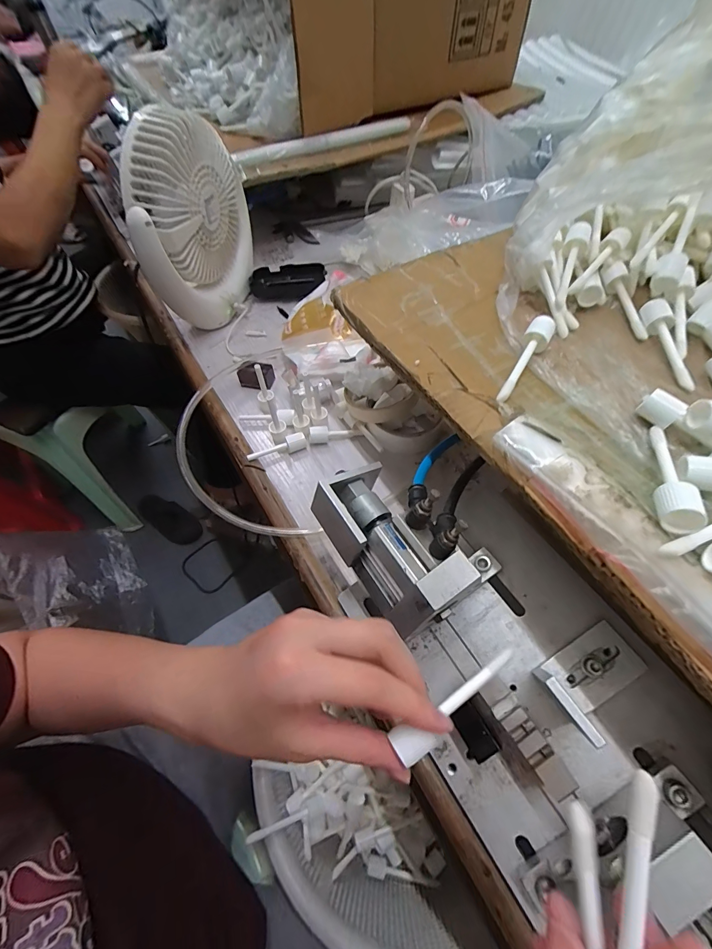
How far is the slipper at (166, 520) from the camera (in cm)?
114.7
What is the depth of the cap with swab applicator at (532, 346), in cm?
26.9
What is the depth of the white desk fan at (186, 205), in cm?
46.8
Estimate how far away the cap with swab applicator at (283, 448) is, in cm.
41.3
